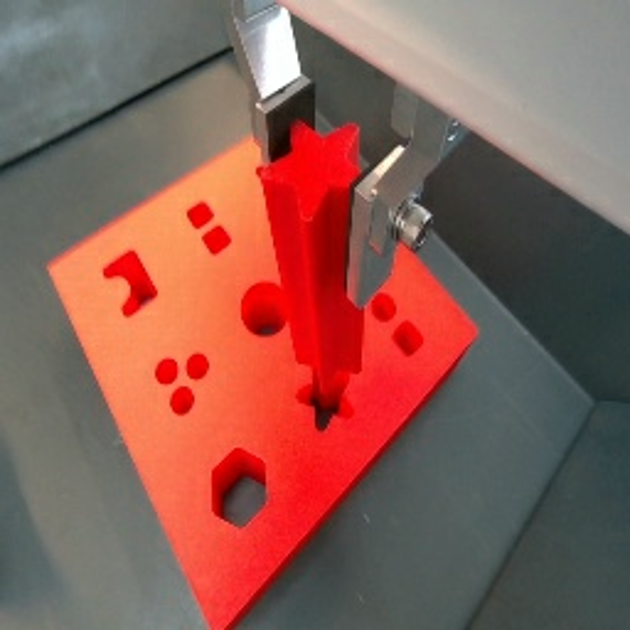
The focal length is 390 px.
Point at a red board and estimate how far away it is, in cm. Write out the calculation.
Position in the image: (175, 306)
Edge pixels: (86, 242), (356, 479)
Size in the image = √((356 − 86)² + (479 − 242)²) = 359 px
True size ≈ 24.0 cm
Depth = focal length × true size ÷ size in the image = 390 × 24.0 ÷ 359 = 26.1 cm
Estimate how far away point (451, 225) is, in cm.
36.6
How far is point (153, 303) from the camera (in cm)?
27.7
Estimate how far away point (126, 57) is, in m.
0.428
